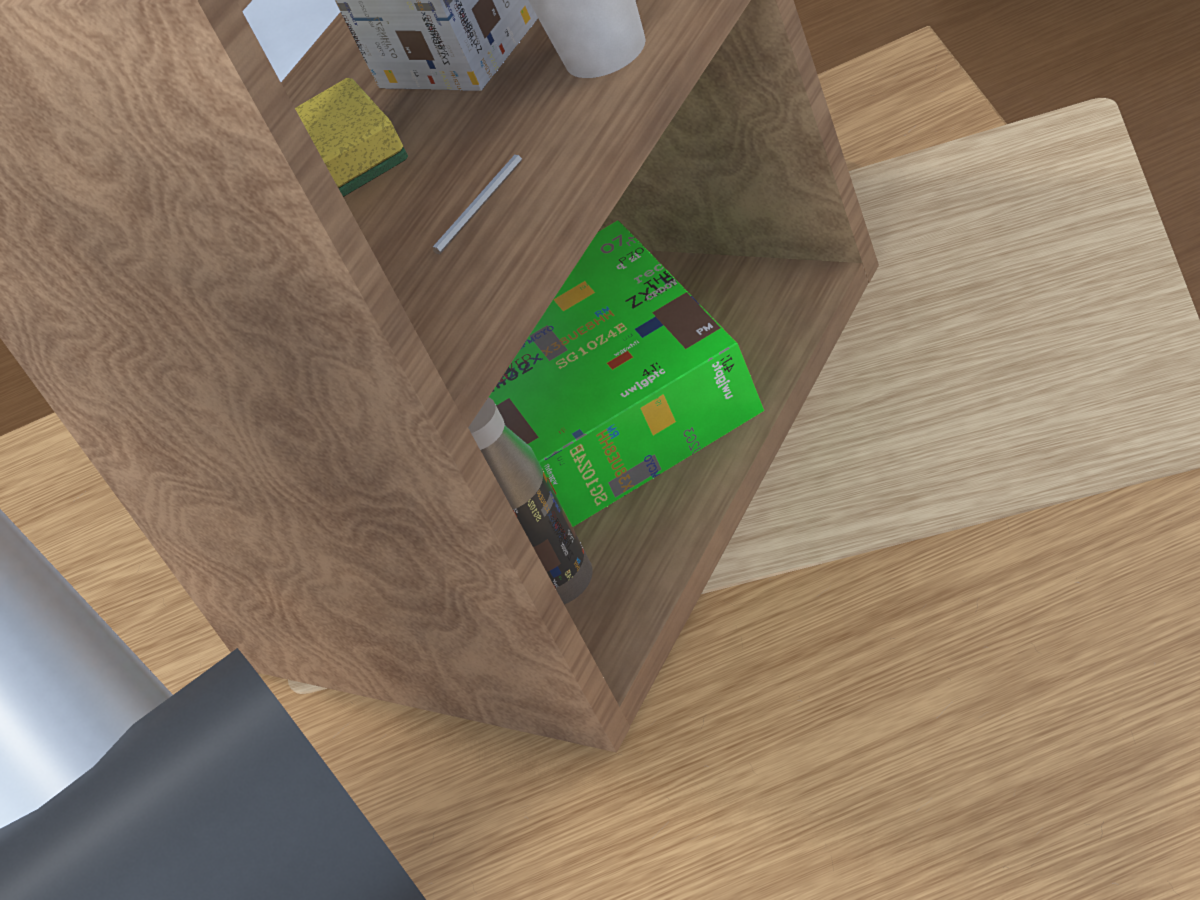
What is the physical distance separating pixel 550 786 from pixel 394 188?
335mm

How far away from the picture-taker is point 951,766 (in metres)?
0.996

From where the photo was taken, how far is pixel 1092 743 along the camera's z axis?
3.206ft

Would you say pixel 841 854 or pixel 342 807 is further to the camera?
pixel 841 854

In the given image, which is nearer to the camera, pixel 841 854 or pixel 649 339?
pixel 841 854

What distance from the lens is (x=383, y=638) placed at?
109.9 centimetres

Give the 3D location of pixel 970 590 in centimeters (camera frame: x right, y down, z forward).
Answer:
(20.1, 7.6, 107.2)

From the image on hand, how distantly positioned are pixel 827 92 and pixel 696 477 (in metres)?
0.401

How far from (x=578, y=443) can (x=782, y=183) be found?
227mm

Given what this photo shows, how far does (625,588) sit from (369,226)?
0.837ft

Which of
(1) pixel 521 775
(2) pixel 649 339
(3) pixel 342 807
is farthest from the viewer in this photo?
(2) pixel 649 339

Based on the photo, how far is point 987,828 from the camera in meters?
0.964

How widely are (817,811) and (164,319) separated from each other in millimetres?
407

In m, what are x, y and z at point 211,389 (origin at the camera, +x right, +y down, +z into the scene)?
(-0.192, -0.030, 0.977)

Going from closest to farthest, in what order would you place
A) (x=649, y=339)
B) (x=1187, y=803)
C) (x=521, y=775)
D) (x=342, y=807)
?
(x=342, y=807) < (x=1187, y=803) < (x=521, y=775) < (x=649, y=339)

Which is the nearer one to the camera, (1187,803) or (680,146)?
(1187,803)

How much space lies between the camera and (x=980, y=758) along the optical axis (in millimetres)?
994

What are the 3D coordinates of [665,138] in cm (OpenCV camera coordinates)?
(4.2, -19.9, 126.2)

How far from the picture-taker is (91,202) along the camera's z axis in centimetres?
89.8

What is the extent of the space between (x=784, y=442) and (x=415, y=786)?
0.303 metres

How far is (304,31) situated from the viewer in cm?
243.1

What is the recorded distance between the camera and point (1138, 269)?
1200 millimetres

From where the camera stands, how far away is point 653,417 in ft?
3.821
